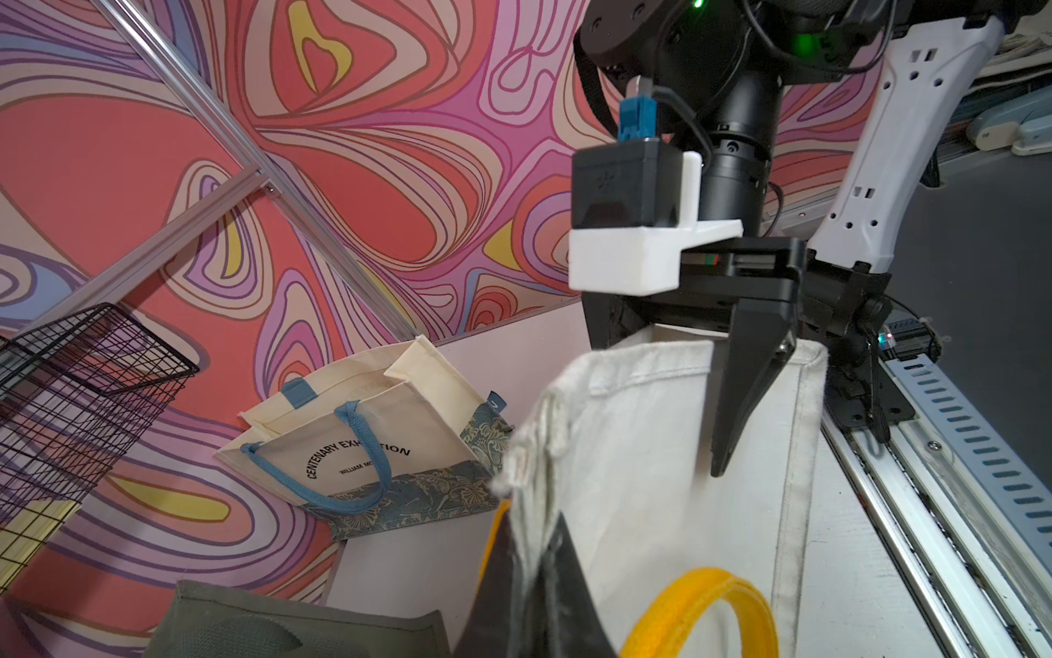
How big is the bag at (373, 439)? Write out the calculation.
True span ≈ 38.4 cm
Edge pixels: (232, 468), (499, 414)
Apparent span = √((499 − 232)² + (468 − 414)²) = 272 px
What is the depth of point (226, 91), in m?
0.60
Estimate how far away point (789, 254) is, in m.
0.16
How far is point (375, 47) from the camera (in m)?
0.55
